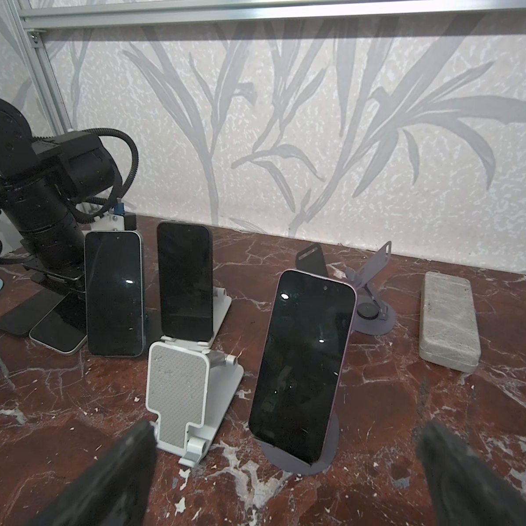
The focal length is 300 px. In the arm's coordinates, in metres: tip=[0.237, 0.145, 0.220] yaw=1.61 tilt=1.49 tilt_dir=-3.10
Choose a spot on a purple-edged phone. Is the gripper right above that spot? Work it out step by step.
Purple-edged phone: pixel (301, 365)
Spot straight below the gripper: below the picture
Offset right in the picture ≈ 0.009 m
Offset up in the picture ≈ 0.122 m
Picture right, in the arm's axes = (cos(yaw), sin(yaw)) = (cos(1.61), sin(1.61)) = (-0.039, 0.999)
Picture up, in the arm's axes = (-sin(yaw), cos(yaw)) = (-0.999, -0.039)
Move = offset right × picture right + offset up × picture up = 0.009 × (-0.039, 0.999) + 0.122 × (-0.999, -0.039) = (-0.122, 0.004) m
New position = tip + move = (0.237, 0.145) + (-0.122, 0.004) = (0.115, 0.149) m
Distance to move = √((-0.122)² + 0.004²) = 0.122 m
Lined up (within 0.02 m)? 0.122 ≥ 0.02, so no
